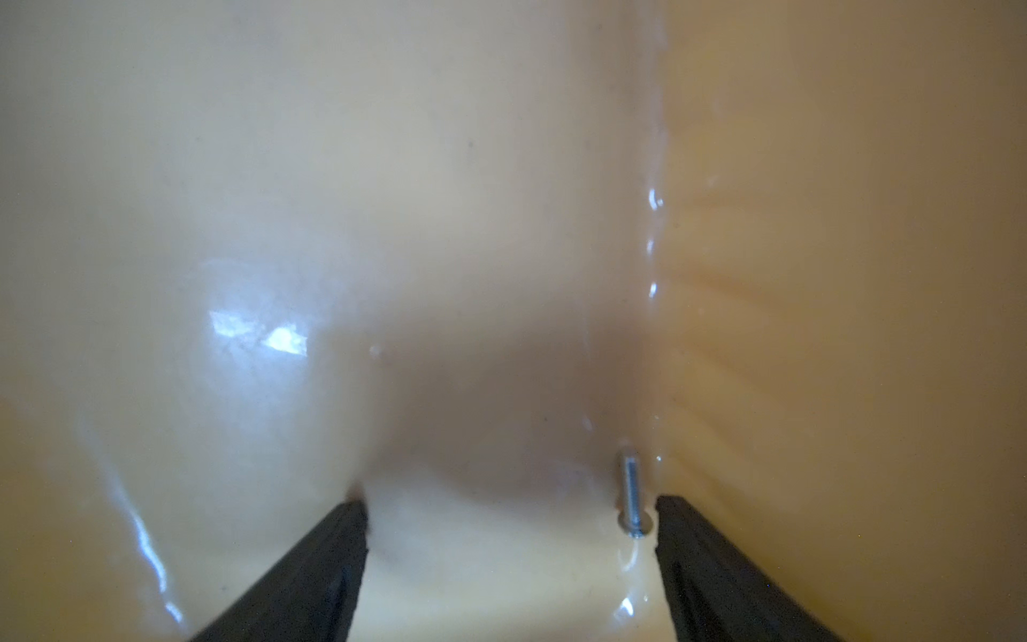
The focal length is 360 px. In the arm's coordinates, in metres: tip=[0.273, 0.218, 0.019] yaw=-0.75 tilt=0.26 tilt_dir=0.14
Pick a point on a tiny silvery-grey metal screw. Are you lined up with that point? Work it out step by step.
Tiny silvery-grey metal screw: pixel (636, 522)
Where the gripper would land: (505, 503)
Offset right in the picture ≈ 0.041 m
Offset up in the picture ≈ -0.011 m
Picture right, in the arm's axes = (cos(yaw), sin(yaw)) = (cos(-0.75), sin(-0.75)) = (0.732, -0.682)
Picture up, in the arm's axes = (-sin(yaw), cos(yaw)) = (0.682, 0.732)
Move = offset right * picture right + offset up * picture up = 0.041 * (0.732, -0.682) + (-0.011) * (0.682, 0.732) = (0.023, -0.036) m
New position = tip + move = (0.273, 0.218) + (0.023, -0.036) = (0.296, 0.182) m
Length of the move = sqrt(0.023^2 + (-0.036)^2) = 0.043 m
Lined up (within 0.02 m)? 0.043 >= 0.02, so no
